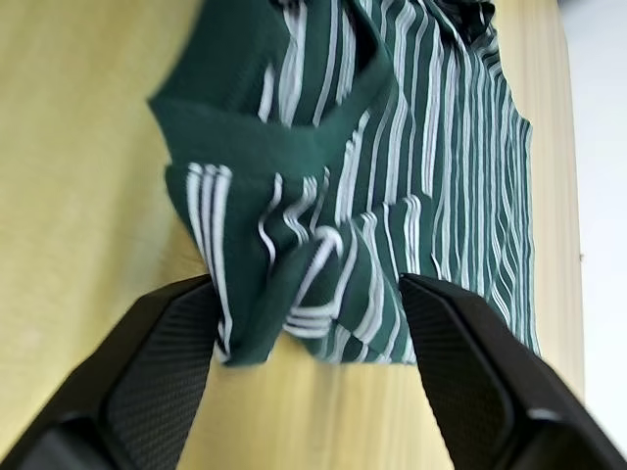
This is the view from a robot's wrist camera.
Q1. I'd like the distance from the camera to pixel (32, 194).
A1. Its depth is about 0.091 metres.

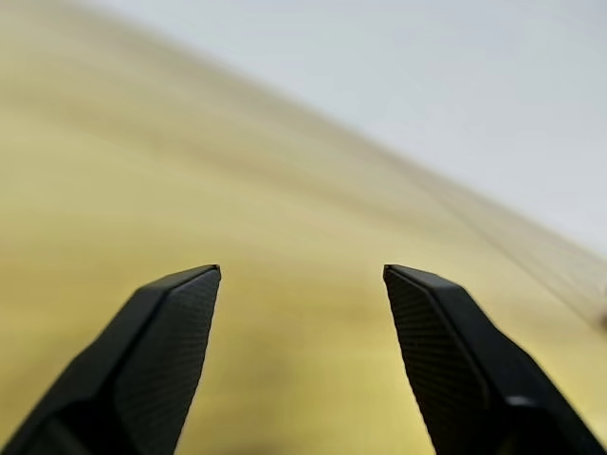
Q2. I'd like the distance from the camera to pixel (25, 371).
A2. Its depth is about 0.089 metres.

